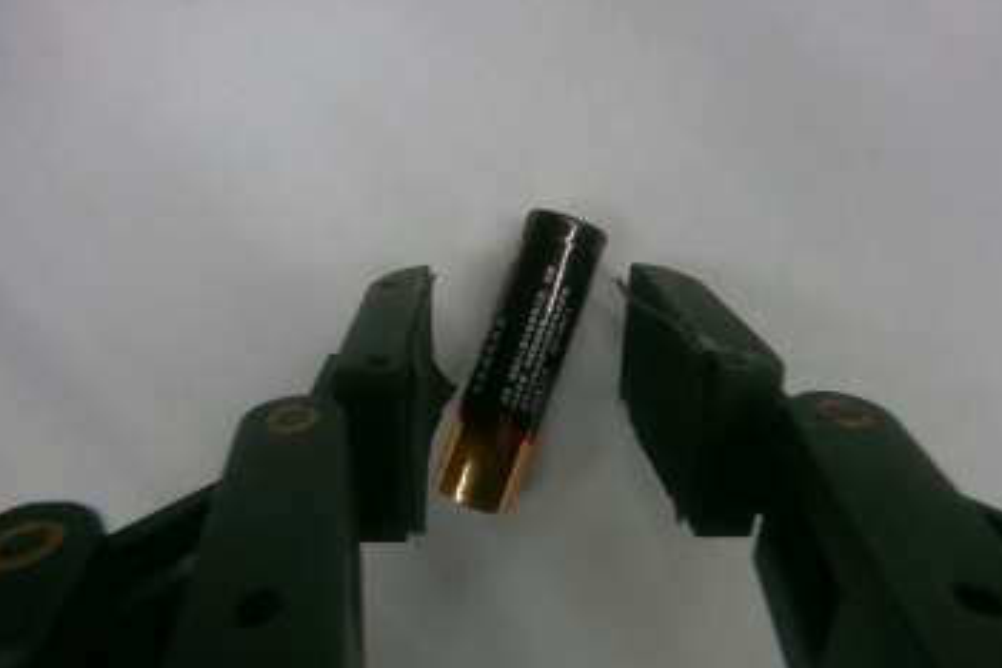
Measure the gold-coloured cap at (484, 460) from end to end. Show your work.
Physical size ~ 1.6 cm
Opposite edges: (466, 507), (502, 417)
Apparent size = sqrt((502 - 466)**2 + (507 - 417)**2) = 97 px
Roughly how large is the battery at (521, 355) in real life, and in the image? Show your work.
Physical size ~ 5.0 cm
Opposite edges: (469, 507), (568, 218)
Apparent size = sqrt((568 - 469)**2 + (507 - 218)**2) = 305 px
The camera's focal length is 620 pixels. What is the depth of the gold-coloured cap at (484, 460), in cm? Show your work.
Distance from the camera = focal length * physical size / apparent size = 620 * 1.6 / 97 = 10.2 cm
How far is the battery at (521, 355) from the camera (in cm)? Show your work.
Distance from the camera = focal length * physical size / apparent size = 620 * 5.0 / 305 = 10.2 cm
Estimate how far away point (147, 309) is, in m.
0.12
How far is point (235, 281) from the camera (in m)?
0.12
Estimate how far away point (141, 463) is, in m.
0.12
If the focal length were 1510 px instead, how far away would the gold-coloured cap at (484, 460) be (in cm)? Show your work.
Distance from the camera = focal length * physical size / apparent size = 1510 * 1.6 / 97 = 24.9 cm
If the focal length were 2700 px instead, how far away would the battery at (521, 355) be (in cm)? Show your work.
Distance from the camera = focal length * physical size / apparent size = 2700 * 5.0 / 305 = 44.3 cm
